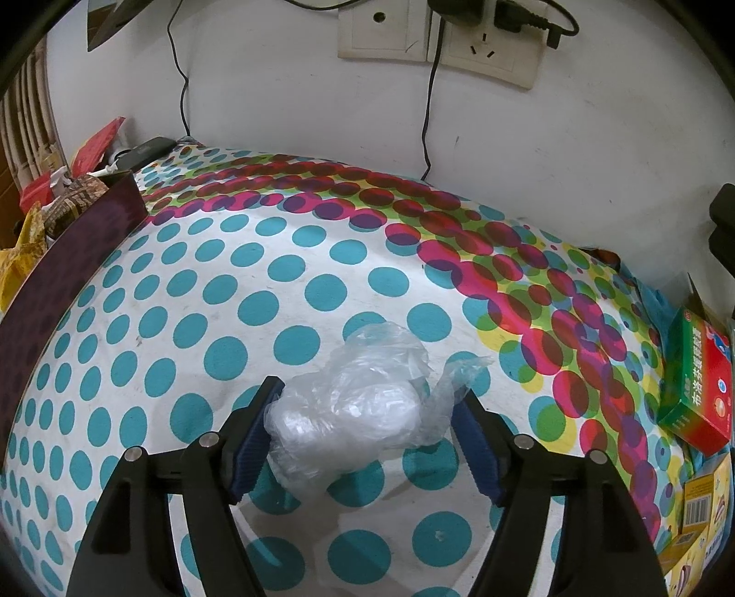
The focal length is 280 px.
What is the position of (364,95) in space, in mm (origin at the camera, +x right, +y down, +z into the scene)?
(-3, -201, 206)

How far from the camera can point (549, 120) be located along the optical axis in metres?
0.147

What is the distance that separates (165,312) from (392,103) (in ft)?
0.807

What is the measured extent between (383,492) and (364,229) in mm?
165

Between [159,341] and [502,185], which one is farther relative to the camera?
[502,185]

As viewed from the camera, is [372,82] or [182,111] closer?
[372,82]

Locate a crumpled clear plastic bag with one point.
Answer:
(353,404)

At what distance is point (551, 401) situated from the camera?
0.119 m

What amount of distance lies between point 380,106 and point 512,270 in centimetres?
18.5

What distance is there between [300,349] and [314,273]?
5.2cm

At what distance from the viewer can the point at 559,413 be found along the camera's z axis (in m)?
0.114

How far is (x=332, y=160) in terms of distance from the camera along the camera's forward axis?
277 millimetres

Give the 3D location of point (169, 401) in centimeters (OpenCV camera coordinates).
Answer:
(-10.0, 4.6, 11.3)

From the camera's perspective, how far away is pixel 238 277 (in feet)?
0.545

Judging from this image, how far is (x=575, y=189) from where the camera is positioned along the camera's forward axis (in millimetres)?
174

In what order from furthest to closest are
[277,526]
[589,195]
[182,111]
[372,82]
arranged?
[182,111] → [372,82] → [589,195] → [277,526]

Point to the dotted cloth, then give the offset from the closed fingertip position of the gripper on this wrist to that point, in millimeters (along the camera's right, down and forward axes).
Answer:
(229, 285), offset (-87, -53, 32)

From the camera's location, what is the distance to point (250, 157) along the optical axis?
291mm

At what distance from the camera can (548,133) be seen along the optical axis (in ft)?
0.512
